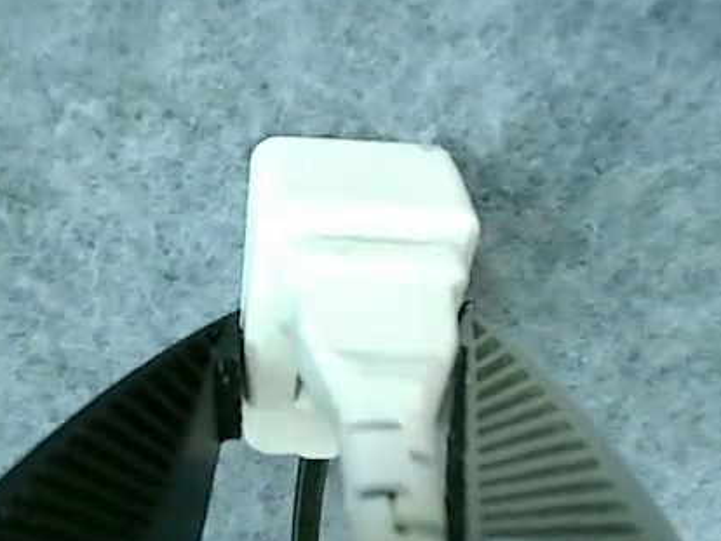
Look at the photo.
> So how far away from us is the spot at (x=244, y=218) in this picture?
Close to 11.7 cm.
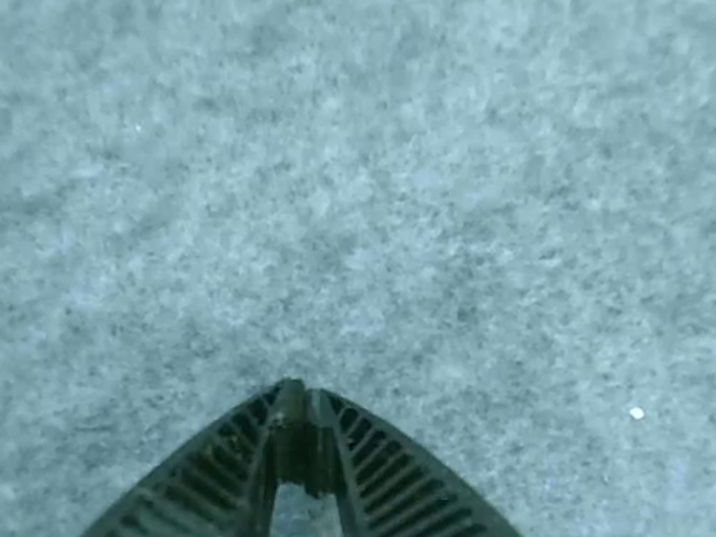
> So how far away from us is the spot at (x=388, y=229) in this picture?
Close to 12.8 cm.
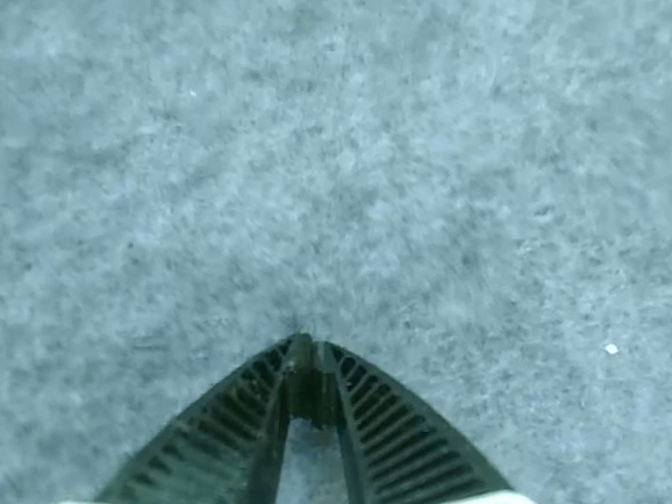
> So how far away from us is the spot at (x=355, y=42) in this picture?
Close to 12.7 cm.
